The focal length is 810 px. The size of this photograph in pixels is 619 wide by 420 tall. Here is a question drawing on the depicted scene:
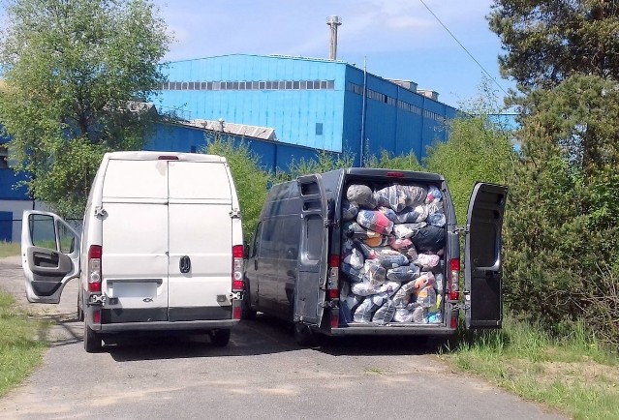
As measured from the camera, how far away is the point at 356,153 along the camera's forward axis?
4778 cm

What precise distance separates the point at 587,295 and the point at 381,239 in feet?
10.5

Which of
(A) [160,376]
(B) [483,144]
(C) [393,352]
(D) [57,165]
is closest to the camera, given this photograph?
(A) [160,376]

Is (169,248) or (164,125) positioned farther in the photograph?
(164,125)

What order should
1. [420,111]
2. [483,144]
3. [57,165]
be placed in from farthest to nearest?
1. [420,111]
2. [57,165]
3. [483,144]

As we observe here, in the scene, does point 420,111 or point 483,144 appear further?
point 420,111

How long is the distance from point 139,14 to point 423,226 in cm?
1483

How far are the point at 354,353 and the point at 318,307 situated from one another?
1.05 m

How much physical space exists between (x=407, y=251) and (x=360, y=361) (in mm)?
1686

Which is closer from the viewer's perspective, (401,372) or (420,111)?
(401,372)

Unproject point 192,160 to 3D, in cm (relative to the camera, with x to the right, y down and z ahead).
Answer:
(-158, -67, 1100)

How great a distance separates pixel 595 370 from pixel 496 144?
895 cm

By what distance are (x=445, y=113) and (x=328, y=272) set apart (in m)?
53.7

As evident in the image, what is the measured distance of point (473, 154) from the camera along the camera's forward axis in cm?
1944

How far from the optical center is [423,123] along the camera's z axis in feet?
192

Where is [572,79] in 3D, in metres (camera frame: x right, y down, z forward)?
(4.51, -2.24, 13.99)

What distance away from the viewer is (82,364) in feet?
33.8

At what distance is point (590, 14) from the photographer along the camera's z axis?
53.6 feet

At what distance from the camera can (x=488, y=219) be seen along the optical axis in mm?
11350

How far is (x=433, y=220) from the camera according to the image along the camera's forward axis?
446 inches

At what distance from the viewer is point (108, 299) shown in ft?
33.6

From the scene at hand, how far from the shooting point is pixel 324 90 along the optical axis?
153 ft

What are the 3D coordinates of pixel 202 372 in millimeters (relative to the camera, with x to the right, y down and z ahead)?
(-1285, 1957, 9829)
